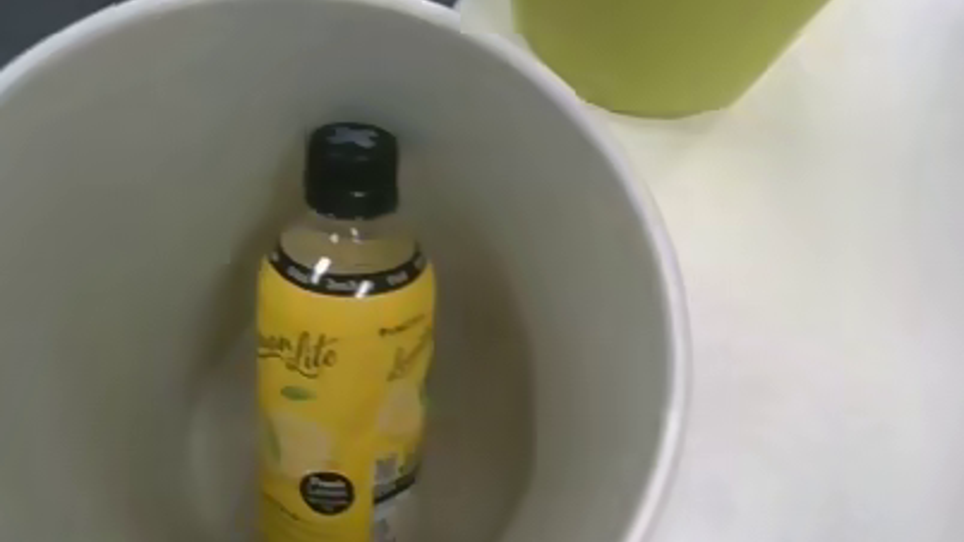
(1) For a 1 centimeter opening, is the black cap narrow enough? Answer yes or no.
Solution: No.
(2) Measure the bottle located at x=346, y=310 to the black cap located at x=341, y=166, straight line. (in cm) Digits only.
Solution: 4.7
